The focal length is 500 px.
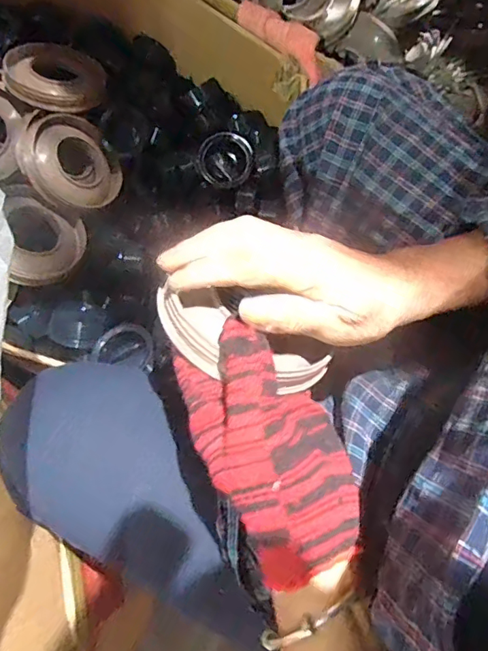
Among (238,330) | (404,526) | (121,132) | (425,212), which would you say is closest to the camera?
(404,526)

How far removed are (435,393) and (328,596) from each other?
6.74 inches

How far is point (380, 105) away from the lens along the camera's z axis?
431 mm

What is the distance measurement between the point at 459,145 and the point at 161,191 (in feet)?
1.244

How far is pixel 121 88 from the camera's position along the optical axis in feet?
2.252

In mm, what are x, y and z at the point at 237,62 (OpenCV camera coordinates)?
(-9, -328, 598)

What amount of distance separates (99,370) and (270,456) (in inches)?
7.30

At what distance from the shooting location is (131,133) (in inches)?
26.38

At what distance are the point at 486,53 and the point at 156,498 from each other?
76.9cm

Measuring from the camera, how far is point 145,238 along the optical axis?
25.18 inches

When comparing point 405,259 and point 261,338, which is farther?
point 405,259

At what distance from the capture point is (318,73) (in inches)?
20.79

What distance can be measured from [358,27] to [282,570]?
2.031 feet

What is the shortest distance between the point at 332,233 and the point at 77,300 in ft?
1.083

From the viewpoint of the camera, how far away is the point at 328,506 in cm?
26.6

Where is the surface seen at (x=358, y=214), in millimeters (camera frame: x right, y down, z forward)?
(106, -102, 447)

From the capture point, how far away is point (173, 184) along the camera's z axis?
648 mm

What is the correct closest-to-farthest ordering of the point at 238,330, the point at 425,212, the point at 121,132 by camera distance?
the point at 238,330
the point at 425,212
the point at 121,132

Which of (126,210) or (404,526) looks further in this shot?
(126,210)

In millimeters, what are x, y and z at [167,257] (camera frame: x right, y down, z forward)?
(-48, -44, 314)

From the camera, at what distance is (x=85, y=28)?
695mm

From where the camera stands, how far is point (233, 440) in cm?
26.0
